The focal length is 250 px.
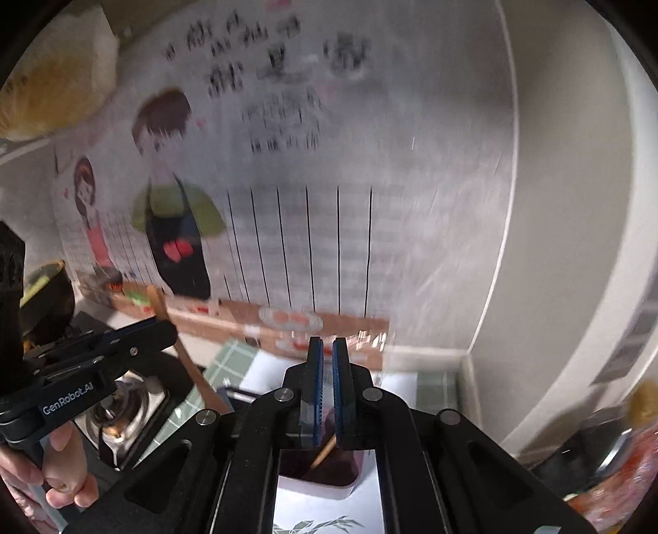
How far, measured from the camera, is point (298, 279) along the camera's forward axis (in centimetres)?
38.4

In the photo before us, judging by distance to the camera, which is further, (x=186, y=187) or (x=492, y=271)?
(x=186, y=187)

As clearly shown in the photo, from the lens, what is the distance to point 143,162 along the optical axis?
0.340 meters

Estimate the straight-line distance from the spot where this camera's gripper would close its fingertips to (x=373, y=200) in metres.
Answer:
0.222

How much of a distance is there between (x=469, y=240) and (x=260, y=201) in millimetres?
288

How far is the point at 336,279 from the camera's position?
1.207ft

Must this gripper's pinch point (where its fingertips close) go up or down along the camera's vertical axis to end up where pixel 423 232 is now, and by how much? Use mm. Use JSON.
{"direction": "up", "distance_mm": 96}

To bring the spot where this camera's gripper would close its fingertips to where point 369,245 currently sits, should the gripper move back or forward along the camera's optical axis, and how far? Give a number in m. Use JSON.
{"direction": "forward", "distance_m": 0.200}

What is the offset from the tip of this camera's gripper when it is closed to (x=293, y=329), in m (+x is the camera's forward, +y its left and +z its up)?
(0.310, 0.064, -0.052)

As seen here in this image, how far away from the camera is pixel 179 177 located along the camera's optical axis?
1.116ft

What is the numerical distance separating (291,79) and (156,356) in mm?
577

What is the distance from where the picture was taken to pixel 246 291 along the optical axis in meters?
0.422

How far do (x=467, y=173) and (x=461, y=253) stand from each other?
10.5cm

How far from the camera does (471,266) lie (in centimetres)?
30.6

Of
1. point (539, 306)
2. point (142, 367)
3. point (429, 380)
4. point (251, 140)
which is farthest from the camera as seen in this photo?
point (142, 367)

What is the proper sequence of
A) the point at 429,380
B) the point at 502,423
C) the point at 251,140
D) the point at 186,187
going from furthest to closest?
the point at 429,380
the point at 186,187
the point at 251,140
the point at 502,423

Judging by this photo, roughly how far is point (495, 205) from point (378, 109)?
0.184m

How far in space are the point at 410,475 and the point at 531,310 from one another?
0.814 ft

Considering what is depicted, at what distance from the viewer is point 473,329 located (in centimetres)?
35.2

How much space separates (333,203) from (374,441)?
287mm

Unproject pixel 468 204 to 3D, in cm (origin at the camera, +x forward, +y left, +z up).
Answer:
(26.9, -17.3, 9.2)

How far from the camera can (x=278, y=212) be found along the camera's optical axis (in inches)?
13.23

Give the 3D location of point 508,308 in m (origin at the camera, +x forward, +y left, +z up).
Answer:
(0.255, -0.225, -0.036)

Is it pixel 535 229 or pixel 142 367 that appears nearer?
pixel 535 229

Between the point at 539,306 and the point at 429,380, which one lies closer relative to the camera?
the point at 539,306

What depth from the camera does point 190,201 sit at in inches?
14.17

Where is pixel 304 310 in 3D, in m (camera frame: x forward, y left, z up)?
(0.412, 0.039, -0.051)
